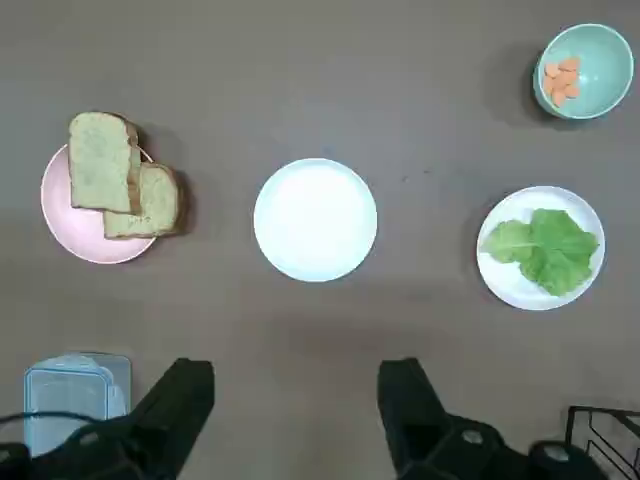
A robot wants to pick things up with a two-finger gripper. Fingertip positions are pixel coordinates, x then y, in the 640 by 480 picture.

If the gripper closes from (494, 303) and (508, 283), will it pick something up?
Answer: Yes

